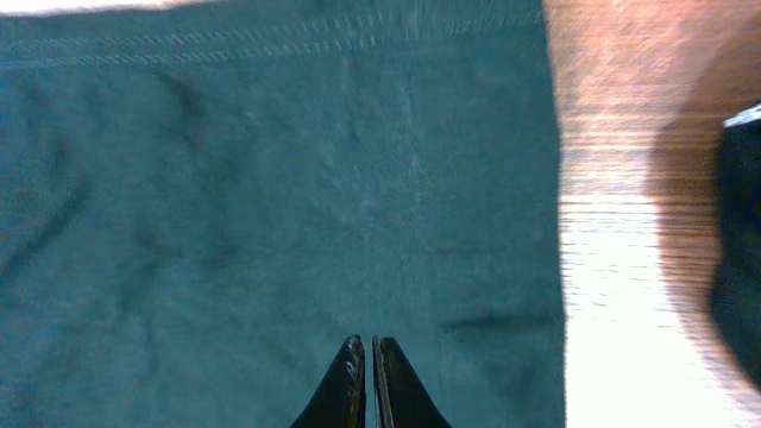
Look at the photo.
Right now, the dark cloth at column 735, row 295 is 11cm from the gripper tips.
